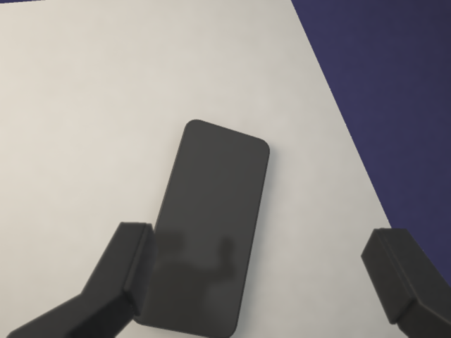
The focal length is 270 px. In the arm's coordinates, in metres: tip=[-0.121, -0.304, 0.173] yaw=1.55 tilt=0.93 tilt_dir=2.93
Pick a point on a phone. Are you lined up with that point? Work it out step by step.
Phone: pixel (206, 232)
Where the gripper would land if lowered straight down: (210, 239)
Offset right in the picture ≈ -0.003 m
Offset up in the picture ≈ 0.005 m
Picture right, in the arm's axes = (cos(yaw), sin(yaw)) = (cos(1.55), sin(1.55)) = (0.021, 1.000)
Picture up, in the arm's axes = (-sin(yaw), cos(yaw)) = (-1.000, 0.021)
Move = offset right * picture right + offset up * picture up = -0.003 * (0.021, 1.000) + 0.005 * (-1.000, 0.021) = (-0.005, -0.003) m
Target = tip + move = (-0.121, -0.304) + (-0.005, -0.003) = (-0.126, -0.307) m
Length of the move = sqrt((-0.005)^2 + (-0.003)^2) = 0.006 m
Lined up (within 0.02 m)? 0.006 < 0.02, so yes
